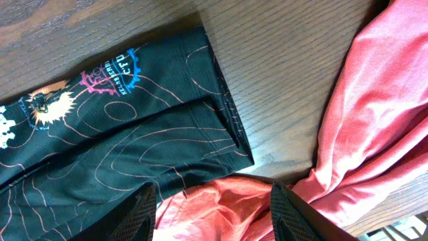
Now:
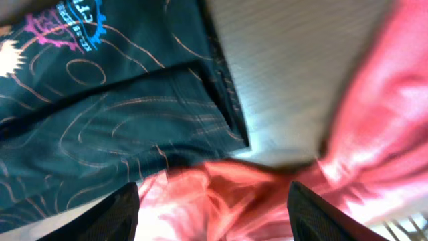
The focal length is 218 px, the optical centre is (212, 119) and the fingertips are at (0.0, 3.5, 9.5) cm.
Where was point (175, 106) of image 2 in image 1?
[193, 132]
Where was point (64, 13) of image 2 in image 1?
[109, 69]
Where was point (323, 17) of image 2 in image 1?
[299, 55]
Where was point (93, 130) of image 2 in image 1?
[124, 158]
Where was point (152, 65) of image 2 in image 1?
[174, 101]
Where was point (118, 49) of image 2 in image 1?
[148, 91]
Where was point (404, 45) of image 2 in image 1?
[363, 71]
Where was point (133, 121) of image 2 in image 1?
[157, 147]
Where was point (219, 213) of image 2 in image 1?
[231, 224]
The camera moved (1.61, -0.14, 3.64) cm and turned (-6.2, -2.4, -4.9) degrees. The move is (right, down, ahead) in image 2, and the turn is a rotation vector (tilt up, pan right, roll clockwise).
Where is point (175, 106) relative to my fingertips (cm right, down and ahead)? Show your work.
Same point in image 1: (193, 132)
Lens distortion: small
With the camera's turn undone = (193, 132) rotated by (6.2, 2.4, 4.9) degrees = (202, 107)
Parallax in x = 202 − 175 = 27 px
Pixels from centre = 202 − 212 = -10 px
Depth = (focal length × move right − pixels from centre × move ahead) / parallax = (218 × 1.61 − (-10) × 3.64) / 27 = (350.98 − (-36.4)) / 27 = 387.38 / 27 = 14.3 cm
Right of the camera = (x − centre x) × depth / focal length = (175 − 212) × 14.3 / 218 = -2.4 cm
Down from the camera = (y − centre y) × depth / focal length = (106 − 119) × 14.3 / 218 = -0.9 cm
From the fingertips = (right, down, depth) − fingertips = (-2.4, -0.9, 14.3) − (0.0, 3.5, 9.5) = (-2.4, -4.4, 4.8) cm
Between the fingers? no
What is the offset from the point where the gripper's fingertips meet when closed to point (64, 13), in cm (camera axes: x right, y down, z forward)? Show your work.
Same point in image 1: (109, 69)
Lens distortion: small
With the camera's turn undone = (109, 69) rotated by (6.2, 2.4, 4.9) degrees = (122, 36)
Parallax in x = 122 − 64 = 58 px
Pixels from centre = 122 − 212 = -90 px
Depth = (focal length × move right − pixels from centre × move ahead) / parallax = (218 × 1.61 − (-90) × 3.64) / 58 = (350.98 − (-327.6)) / 58 = 678.58 / 58 = 11.7 cm
Right of the camera = (x − centre x) × depth / focal length = (64 − 212) × 11.7 / 218 = -7.9 cm
Down from the camera = (y − centre y) × depth / focal length = (13 − 119) × 11.7 / 218 = -5.7 cm
From the fingertips = (right, down, depth) − fingertips = (-7.9, -5.7, 11.7) − (0.0, 3.5, 9.5) = (-7.9, -9.2, 2.2) cm
Between the fingers? no
